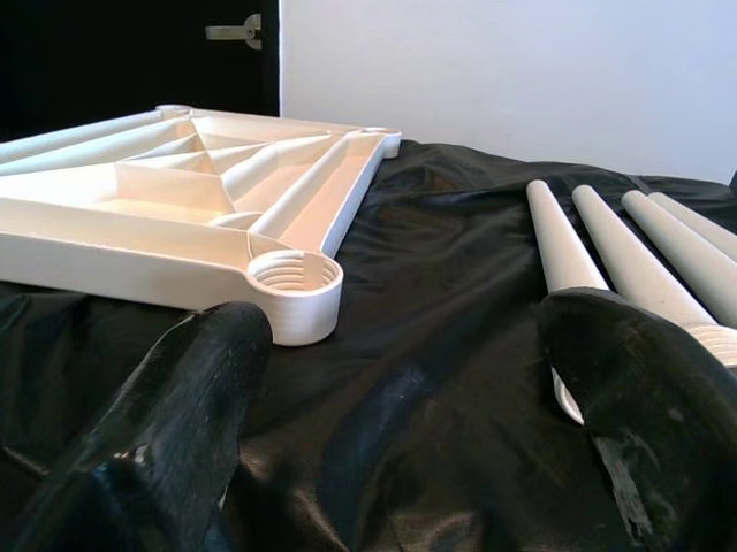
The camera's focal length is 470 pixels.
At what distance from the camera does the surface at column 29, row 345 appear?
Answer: The camera is 19 centimetres from the surface at column 29, row 345.
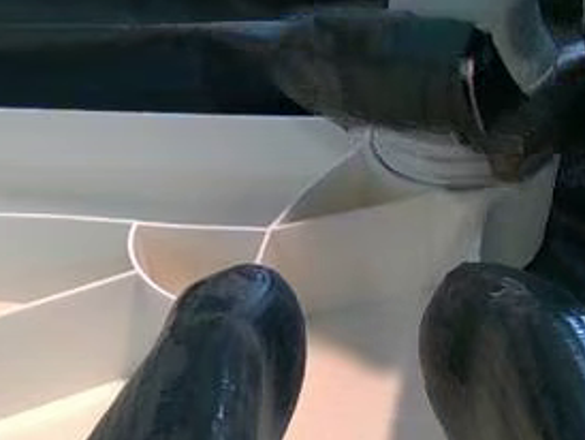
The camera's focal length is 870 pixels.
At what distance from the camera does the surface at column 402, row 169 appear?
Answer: The camera is 23 centimetres from the surface at column 402, row 169.
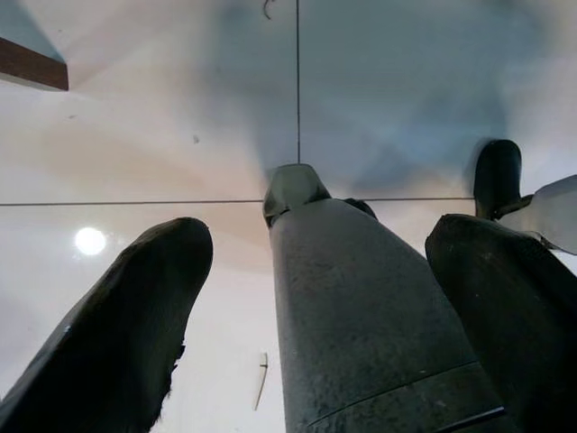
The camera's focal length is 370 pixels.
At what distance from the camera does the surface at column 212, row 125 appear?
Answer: The camera is 56 centimetres from the surface at column 212, row 125.
